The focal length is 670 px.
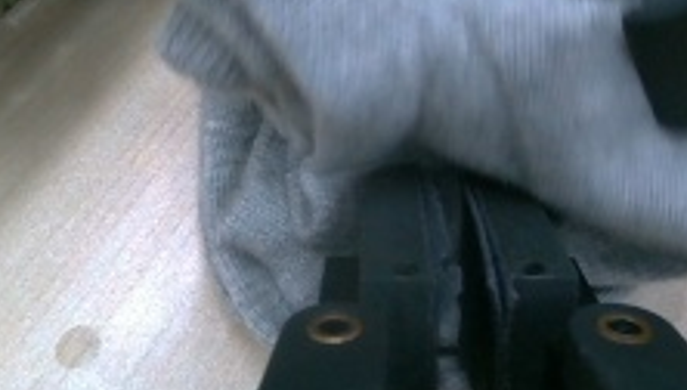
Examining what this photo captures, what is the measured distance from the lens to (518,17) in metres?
0.077

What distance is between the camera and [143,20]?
0.134 metres

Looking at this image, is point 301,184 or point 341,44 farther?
point 301,184

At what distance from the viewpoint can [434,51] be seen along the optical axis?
7.5 cm

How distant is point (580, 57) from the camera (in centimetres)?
7.4

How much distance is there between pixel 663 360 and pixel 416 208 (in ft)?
0.107

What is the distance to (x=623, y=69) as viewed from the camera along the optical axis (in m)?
0.073

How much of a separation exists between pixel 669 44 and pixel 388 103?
0.031 m

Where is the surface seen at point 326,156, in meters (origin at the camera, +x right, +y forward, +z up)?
(-0.002, 0.082, 0.005)

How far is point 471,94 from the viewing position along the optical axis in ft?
0.255

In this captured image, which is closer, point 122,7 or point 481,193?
point 481,193

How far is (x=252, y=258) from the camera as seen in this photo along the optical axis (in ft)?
0.347

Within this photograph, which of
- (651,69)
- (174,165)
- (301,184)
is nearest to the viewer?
(651,69)

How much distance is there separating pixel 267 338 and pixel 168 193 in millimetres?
33

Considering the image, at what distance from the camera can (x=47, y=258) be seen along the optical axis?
0.359 ft

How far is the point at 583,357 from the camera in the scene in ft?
0.204

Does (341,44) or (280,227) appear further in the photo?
(280,227)

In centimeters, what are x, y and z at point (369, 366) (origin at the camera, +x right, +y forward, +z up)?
(0.2, 6.0, -1.5)

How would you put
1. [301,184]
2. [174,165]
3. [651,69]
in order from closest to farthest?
[651,69], [301,184], [174,165]

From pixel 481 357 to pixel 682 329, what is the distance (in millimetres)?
62

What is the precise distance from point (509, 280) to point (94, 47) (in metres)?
0.095

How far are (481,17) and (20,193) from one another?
0.082 metres

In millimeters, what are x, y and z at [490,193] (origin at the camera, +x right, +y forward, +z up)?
(19, 84, 0)
